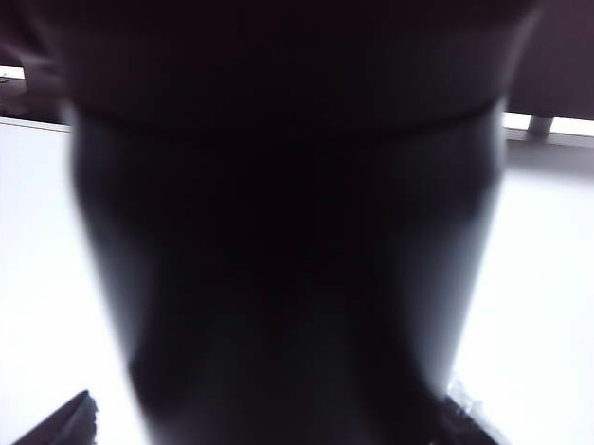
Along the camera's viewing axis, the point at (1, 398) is 22.2 cm out.
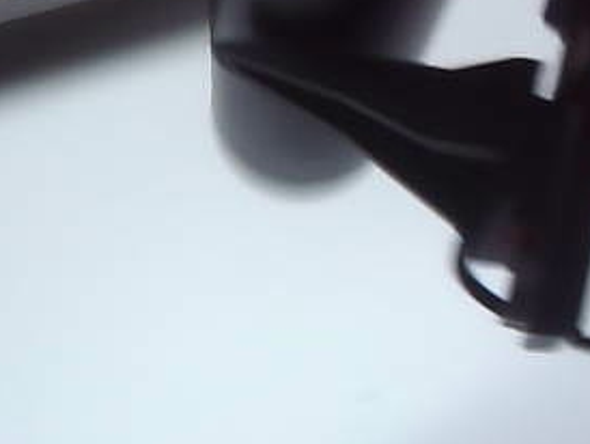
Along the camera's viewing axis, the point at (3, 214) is 53.5 cm out.
